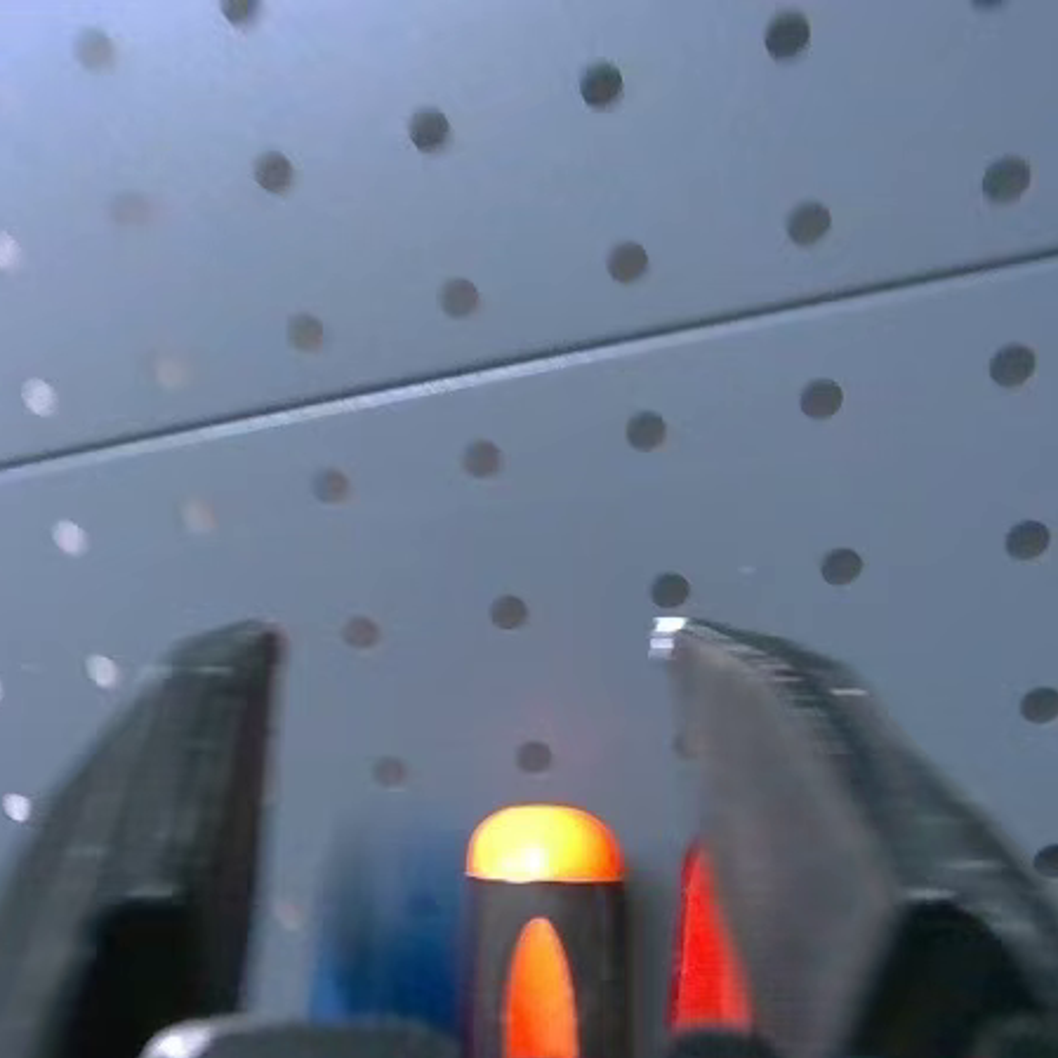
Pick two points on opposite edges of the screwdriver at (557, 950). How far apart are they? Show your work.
True span ≈ 2.3 cm
Opposite edges: (467, 950), (625, 950)
Span in the image = 625 - 467 = 158 px
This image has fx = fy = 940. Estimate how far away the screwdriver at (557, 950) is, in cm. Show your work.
Distance = focal length * true span / span in the image = 940 * 2.3 / 158 = 13.7 cm
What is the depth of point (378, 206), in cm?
13.9
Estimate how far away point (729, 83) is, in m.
0.129
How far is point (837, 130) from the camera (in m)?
0.128
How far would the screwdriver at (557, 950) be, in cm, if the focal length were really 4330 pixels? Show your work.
Distance = focal length * true span / span in the image = 4330 * 2.3 / 158 = 63.0 cm
